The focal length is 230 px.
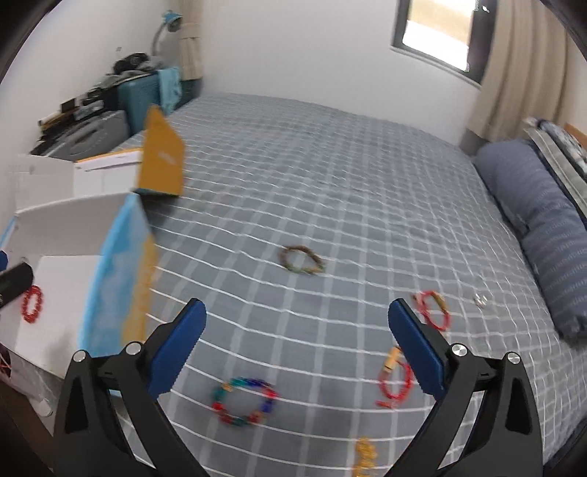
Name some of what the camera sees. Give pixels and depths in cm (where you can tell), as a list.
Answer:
- many-coloured bead bracelet (244, 402)
- small silver ring (481, 301)
- red cord bracelet (394, 382)
- bed (330, 165): 60.9 cm
- brown-green bracelet (303, 260)

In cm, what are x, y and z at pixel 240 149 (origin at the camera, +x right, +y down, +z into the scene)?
(-17.9, -26.8, 62.7)

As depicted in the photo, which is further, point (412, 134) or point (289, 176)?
point (412, 134)

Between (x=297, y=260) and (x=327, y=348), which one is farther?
(x=297, y=260)

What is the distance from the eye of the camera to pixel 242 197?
44.3 cm

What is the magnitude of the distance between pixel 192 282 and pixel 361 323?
23.1 cm

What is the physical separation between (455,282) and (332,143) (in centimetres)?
59.6

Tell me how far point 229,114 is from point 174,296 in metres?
0.84

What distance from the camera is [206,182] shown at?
18.73 inches

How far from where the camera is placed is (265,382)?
0.21 m

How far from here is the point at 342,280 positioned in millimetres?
320

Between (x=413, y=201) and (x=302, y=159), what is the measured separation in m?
0.33

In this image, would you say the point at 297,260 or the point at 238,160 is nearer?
the point at 297,260

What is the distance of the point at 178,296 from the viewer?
0.26m

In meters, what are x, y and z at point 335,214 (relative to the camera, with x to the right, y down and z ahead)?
(0.071, -0.049, 0.444)

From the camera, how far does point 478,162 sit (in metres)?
0.74

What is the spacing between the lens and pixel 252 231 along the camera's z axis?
372 mm

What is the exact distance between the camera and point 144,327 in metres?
0.22
